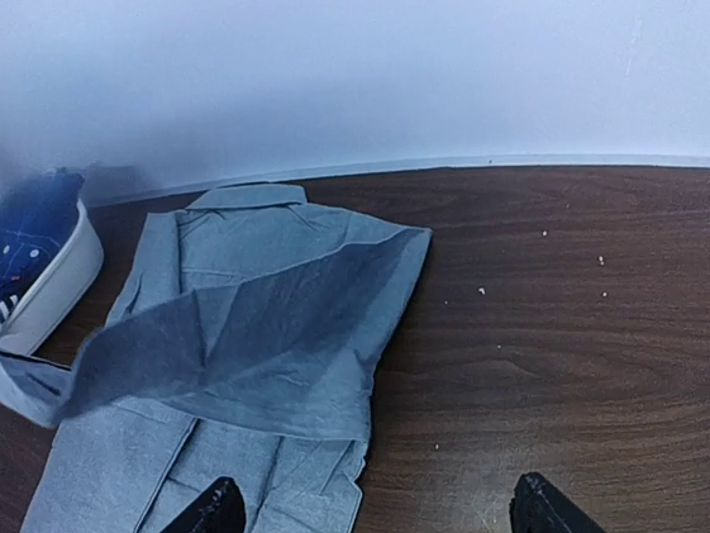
Q1. What is the depth value of the spot at pixel x=534, y=339? No need to be exact. Answer in a sentence.
A1. The range from the camera to the spot at pixel x=534, y=339 is 0.31 metres.

Q2. Depth check: which is nearer the camera, the spot at pixel x=29, y=450 or the spot at pixel x=543, y=527? Answer in a sentence.
A2. Checking the spot at pixel x=29, y=450 against the spot at pixel x=543, y=527, the one with less depth is the spot at pixel x=543, y=527.

Q3. Give me the depth of the spot at pixel x=357, y=31. No need to be exact. Tell me briefly.
A3. The spot at pixel x=357, y=31 sits 0.38 metres from the camera.

Q4. Find the distance between the spot at pixel x=414, y=152 and the camera. No need to be exact. Answer in a sentence.
A4. Measured from the camera, the spot at pixel x=414, y=152 is 0.49 metres away.

Q5. Checking: how far is the spot at pixel x=637, y=380 from my camera right now? No need to be exact. Answer in a sentence.
A5. From the viewpoint of this photo, the spot at pixel x=637, y=380 is 0.26 metres away.

Q6. distance the spot at pixel x=637, y=380 and the spot at pixel x=414, y=152
No need to be exact. Answer in a sentence.
A6. The 3D distance between the spot at pixel x=637, y=380 and the spot at pixel x=414, y=152 comes to 0.35 metres.

